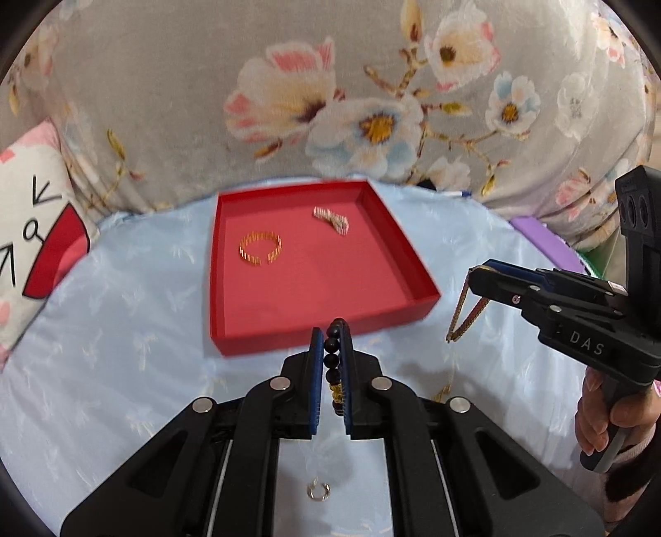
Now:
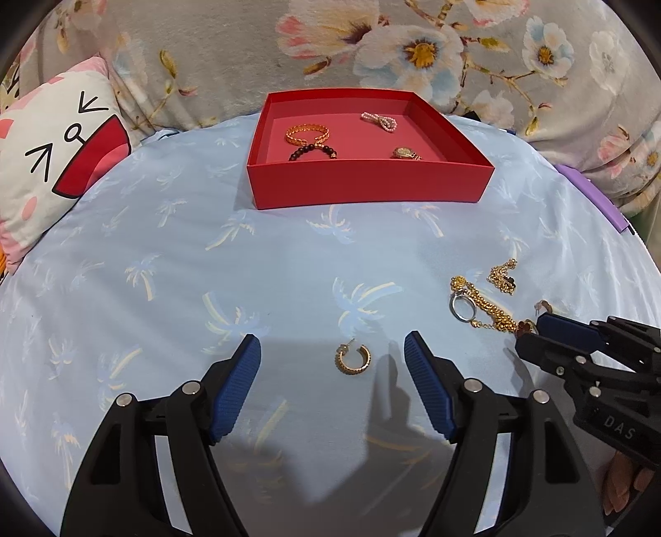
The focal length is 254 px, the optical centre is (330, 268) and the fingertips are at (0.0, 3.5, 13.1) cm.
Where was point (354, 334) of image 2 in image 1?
[317, 474]
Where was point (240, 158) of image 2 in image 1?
[198, 277]
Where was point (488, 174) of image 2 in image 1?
[434, 301]
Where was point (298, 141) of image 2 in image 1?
[252, 258]
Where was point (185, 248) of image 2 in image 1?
[172, 402]
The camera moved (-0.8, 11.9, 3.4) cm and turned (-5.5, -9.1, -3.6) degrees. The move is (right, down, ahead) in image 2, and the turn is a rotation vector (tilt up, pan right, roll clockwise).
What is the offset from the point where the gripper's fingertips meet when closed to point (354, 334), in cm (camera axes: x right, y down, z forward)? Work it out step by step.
Match in image 1: (317, 474)
Lens distortion: too large to triangulate
Depth ~ 14.2 cm
Right of the camera = (x - centre x) * depth / focal length = (354 - 330) * 14.2 / 254 = 1.3 cm
Down from the camera = (y - centre y) * depth / focal length = (334 - 268) * 14.2 / 254 = 3.7 cm
From the fingertips = (right, down, depth) - fingertips = (1.3, 3.7, 14.2) - (0.0, 3.5, 13.1) = (1.3, 0.2, 1.1) cm
Would the fingertips close on that exact spot? maybe
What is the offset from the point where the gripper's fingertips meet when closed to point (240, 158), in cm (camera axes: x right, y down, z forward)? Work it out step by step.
Match in image 1: (198, 277)
Lens distortion: too large to triangulate
Depth ~ 29.4 cm
Right of the camera ~ -11.7 cm
Down from the camera ~ -14.3 cm
From the fingertips = (right, down, depth) - fingertips = (-11.7, -14.3, 29.4) - (0.0, 3.5, 13.1) = (-11.7, -17.8, 16.3) cm
Would the fingertips close on that exact spot? no
